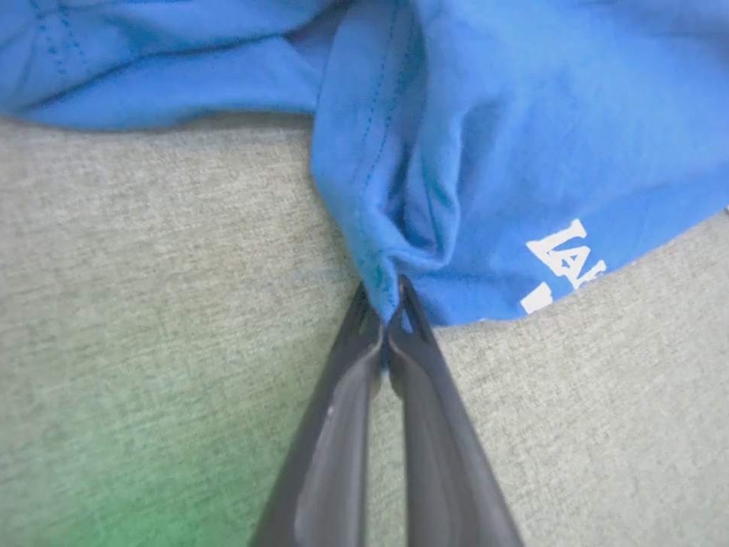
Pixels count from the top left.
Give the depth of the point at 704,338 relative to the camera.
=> About 146 mm from the camera.
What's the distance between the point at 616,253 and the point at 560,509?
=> Estimated: 88 mm.
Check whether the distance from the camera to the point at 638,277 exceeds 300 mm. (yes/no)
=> no
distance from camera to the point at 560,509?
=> Somewhere near 114 mm.
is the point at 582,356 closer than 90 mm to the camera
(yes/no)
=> no
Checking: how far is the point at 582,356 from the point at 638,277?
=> ~46 mm
